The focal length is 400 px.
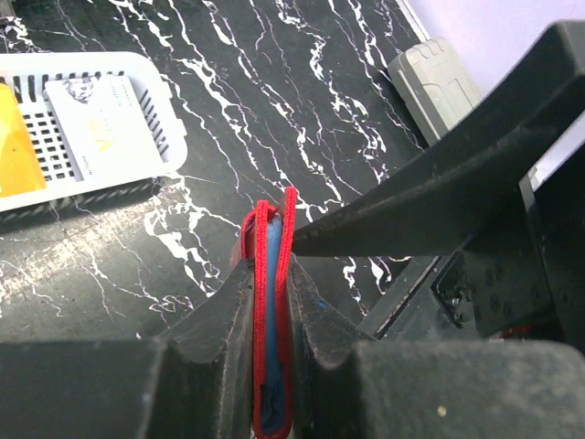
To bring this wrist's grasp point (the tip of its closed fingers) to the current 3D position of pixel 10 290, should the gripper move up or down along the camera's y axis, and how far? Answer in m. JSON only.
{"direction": "down", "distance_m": 0.031}

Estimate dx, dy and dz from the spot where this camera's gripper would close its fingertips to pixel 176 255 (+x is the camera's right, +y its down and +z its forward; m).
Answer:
(-0.092, 0.012, 0.190)

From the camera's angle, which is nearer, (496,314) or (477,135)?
(477,135)

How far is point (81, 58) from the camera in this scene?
0.296 meters

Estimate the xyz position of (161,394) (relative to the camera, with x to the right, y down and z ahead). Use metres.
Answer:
(-0.013, 0.017, 0.037)

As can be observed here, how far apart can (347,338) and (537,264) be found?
8.2 cm

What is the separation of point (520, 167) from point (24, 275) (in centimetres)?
30.8

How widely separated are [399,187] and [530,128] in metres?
0.044

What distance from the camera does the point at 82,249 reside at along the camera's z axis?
0.299m

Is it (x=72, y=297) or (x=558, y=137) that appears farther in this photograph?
(x=72, y=297)

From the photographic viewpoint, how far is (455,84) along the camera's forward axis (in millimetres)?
575

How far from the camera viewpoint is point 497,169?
0.404ft

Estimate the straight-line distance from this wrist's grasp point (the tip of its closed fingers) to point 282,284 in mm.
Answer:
28

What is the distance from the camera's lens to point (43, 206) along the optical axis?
292 millimetres

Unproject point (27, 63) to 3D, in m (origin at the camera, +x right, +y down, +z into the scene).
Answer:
(-0.191, -0.113, 0.276)

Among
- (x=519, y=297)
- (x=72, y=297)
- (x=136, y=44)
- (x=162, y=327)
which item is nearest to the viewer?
(x=519, y=297)

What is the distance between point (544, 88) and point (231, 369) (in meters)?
0.102

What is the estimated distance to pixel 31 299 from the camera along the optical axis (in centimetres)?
27.2

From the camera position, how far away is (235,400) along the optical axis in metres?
0.073

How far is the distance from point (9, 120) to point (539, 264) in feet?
1.071

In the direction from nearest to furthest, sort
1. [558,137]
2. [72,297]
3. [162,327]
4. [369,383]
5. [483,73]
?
1. [369,383]
2. [558,137]
3. [72,297]
4. [162,327]
5. [483,73]

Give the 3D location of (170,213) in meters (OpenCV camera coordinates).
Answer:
(-0.108, -0.005, 0.345)

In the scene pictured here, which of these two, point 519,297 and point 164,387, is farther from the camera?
point 519,297

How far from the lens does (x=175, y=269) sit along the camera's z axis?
33.5 cm

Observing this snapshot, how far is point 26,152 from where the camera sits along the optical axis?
27.5 centimetres

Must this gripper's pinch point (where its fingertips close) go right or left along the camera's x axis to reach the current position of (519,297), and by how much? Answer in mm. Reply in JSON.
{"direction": "right", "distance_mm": 85}

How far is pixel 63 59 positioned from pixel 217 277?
0.212 metres
